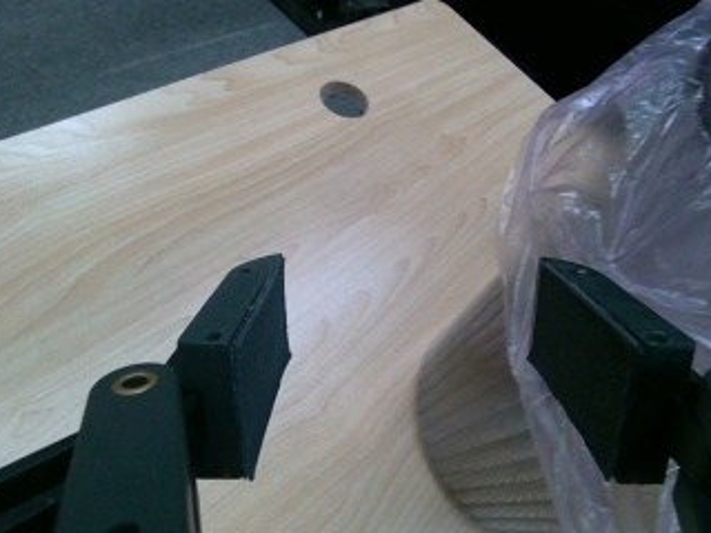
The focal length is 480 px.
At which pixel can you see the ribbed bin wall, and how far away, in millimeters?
(476, 434), 275 millimeters

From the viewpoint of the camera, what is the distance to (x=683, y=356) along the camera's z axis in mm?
67

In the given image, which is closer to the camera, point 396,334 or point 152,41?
point 396,334

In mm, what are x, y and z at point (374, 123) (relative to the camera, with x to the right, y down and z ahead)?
(19, -139, 468)

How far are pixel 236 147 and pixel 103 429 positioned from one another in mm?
373

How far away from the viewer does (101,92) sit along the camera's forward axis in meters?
1.21

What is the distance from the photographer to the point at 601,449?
77 mm

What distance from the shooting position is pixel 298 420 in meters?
0.31

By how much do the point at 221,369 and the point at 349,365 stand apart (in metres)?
0.28

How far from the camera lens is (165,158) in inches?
15.02

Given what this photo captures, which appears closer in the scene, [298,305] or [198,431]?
[198,431]

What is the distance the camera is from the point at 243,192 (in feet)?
1.27

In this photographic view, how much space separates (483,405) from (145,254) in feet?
0.80

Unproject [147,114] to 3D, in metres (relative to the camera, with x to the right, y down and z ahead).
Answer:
(-0.170, -0.125, 0.397)

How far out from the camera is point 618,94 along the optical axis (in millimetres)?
160

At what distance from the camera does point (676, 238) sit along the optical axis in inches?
5.20

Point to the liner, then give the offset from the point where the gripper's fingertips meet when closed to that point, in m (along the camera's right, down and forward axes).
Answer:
(609, 200), offset (0.068, -0.028, 0.037)

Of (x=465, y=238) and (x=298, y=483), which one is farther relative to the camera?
(x=465, y=238)

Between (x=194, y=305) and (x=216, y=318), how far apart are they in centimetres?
26.8
